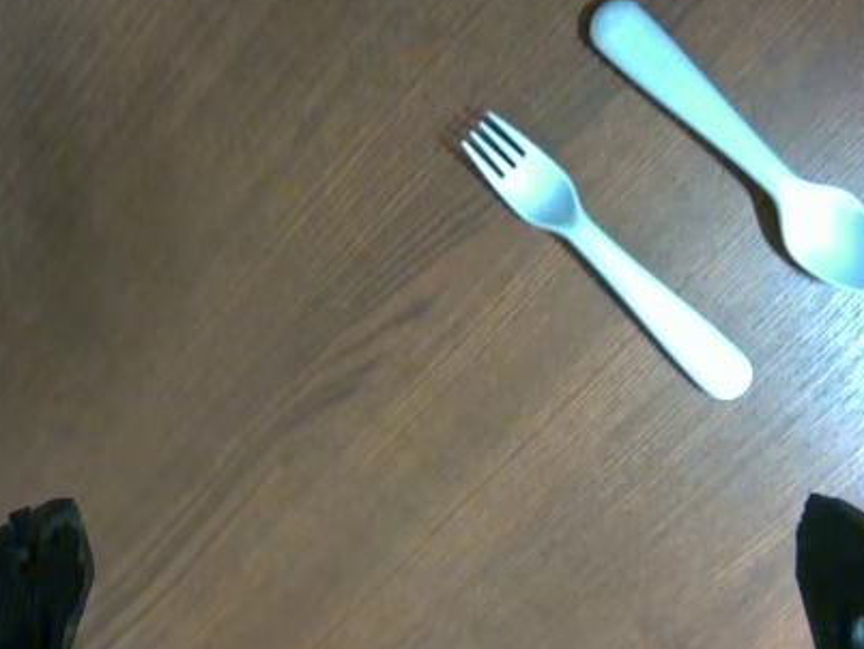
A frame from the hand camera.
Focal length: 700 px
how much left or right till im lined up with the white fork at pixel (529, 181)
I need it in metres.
0.042m to the right
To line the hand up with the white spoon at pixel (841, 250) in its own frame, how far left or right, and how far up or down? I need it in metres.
0.169m to the right / 0.035m down
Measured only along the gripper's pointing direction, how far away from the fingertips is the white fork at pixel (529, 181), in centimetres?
21.2cm
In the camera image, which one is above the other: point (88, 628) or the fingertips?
the fingertips
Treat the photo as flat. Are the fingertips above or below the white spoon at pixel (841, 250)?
below
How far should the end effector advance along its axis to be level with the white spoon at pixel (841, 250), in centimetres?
19.4cm
